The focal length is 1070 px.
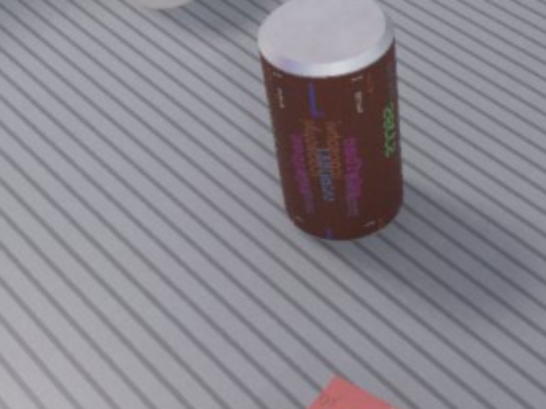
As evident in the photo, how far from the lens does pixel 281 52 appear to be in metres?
0.500

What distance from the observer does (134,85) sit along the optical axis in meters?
0.692

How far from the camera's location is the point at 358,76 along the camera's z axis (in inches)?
19.47

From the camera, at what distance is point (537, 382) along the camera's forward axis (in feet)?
1.641

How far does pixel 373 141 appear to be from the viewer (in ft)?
1.730

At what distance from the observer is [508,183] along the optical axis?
592 millimetres

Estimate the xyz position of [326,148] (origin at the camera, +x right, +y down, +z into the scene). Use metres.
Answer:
(0.026, -0.027, 0.524)

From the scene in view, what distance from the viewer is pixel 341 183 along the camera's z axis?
1.774ft

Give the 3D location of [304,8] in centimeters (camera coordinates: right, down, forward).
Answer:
(1.5, -9.6, 52.2)

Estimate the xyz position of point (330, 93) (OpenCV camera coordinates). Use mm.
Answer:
(26, -52, 498)

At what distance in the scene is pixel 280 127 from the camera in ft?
1.746

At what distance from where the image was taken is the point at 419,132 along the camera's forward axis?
630 millimetres
